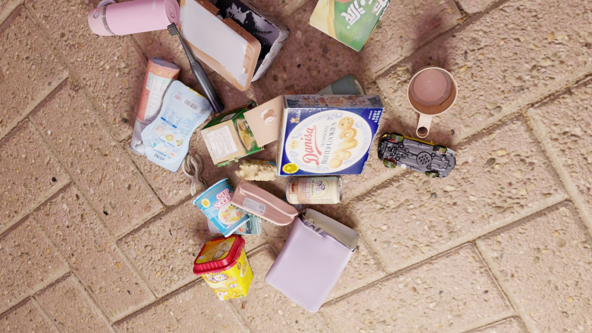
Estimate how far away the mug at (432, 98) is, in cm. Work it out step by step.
Edge pixels: (425, 67), (425, 137)
Actual size ≈ 12.9 cm
Size in pixels = 137 − 67 = 70 px
Focal length ≈ 420 px
Depth = focal length × actual size / size in pixels = 420 × 12.9 / 70 = 77.4 cm
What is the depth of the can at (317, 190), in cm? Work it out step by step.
Edge pixels: (285, 190), (342, 190)
Actual size ≈ 12.4 cm
Size in pixels = 342 − 285 = 57 px
Depth = focal length × actual size / size in pixels = 420 × 12.4 / 57 = 91.4 cm
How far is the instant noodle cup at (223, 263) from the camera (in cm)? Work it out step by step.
Edge pixels: (223, 236), (223, 300)
Actual size ≈ 15.3 cm
Size in pixels = 300 − 236 = 64 px
Depth = focal length × actual size / size in pixels = 420 × 15.3 / 64 = 100.4 cm
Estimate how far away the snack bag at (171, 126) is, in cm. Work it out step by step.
Edge pixels: (195, 91), (153, 162)
Actual size ≈ 18.4 cm
Size in pixels = √((195 − 153)² + (162 − 91)²) = 82 px
Depth = focal length × actual size / size in pixels = 420 × 18.4 / 82 = 94.2 cm
